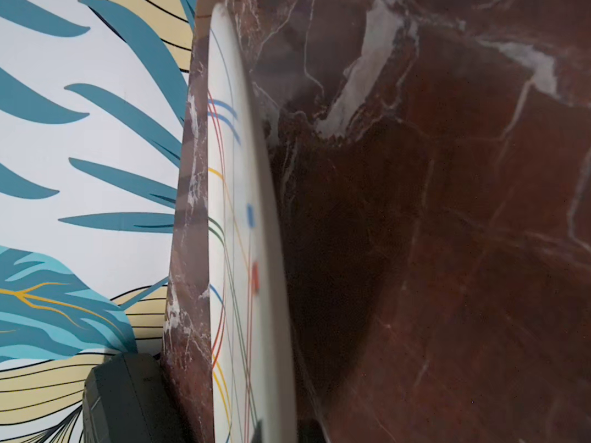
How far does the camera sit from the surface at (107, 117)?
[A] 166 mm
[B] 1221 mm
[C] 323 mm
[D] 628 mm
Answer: C
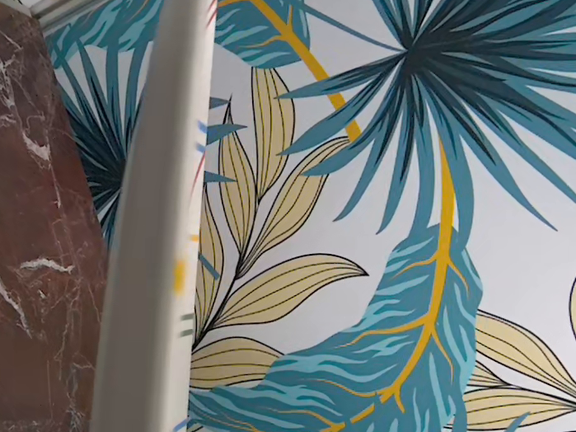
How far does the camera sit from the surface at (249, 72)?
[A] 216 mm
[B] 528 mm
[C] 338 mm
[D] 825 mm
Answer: D
